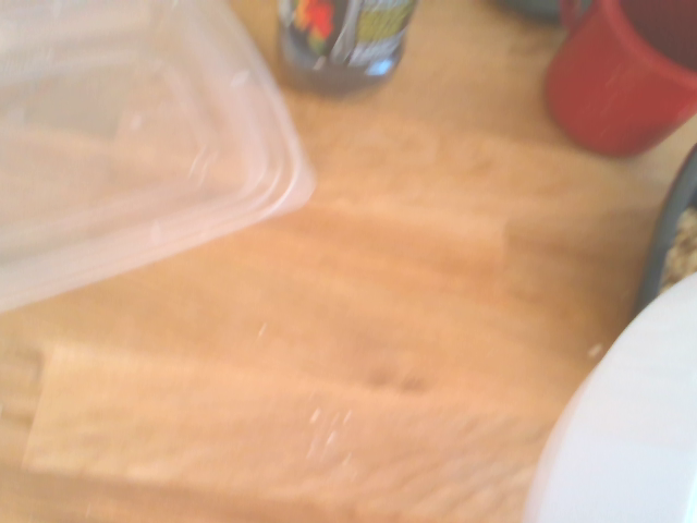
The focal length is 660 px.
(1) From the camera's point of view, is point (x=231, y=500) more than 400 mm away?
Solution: no
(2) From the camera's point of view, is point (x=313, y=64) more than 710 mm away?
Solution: no
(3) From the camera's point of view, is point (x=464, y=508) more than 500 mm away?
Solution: no
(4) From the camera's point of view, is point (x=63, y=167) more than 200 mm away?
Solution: yes
